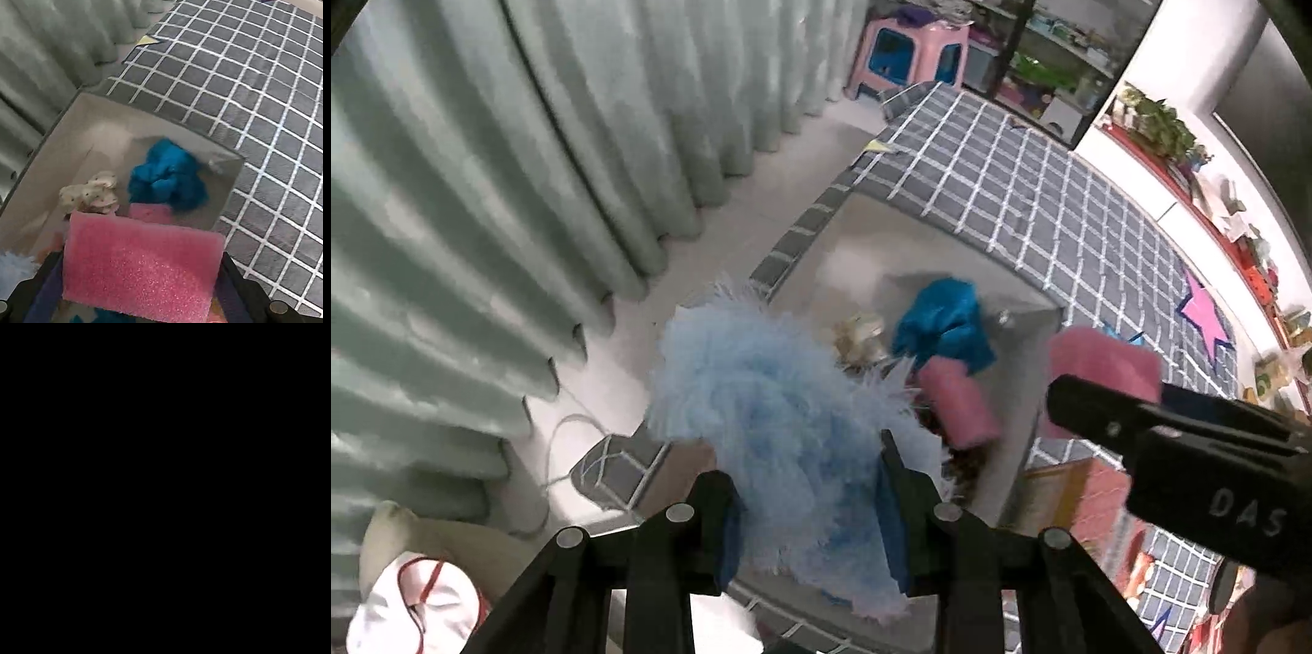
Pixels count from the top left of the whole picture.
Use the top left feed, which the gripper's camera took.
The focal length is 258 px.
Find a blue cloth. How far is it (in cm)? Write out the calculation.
Location: (167, 177)
Opposite edges: (134, 167), (203, 182)
Size in the image = √((203 − 134)² + (182 − 167)²) = 71 px
Real size ≈ 8.2 cm
Distance from the camera = focal length × real size / size in the image = 258 × 8.2 / 71 = 29.8 cm
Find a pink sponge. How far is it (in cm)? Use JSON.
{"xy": [142, 271], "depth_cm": 10.2}
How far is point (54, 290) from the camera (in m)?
0.098
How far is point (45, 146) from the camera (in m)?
0.273
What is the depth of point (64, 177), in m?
0.337
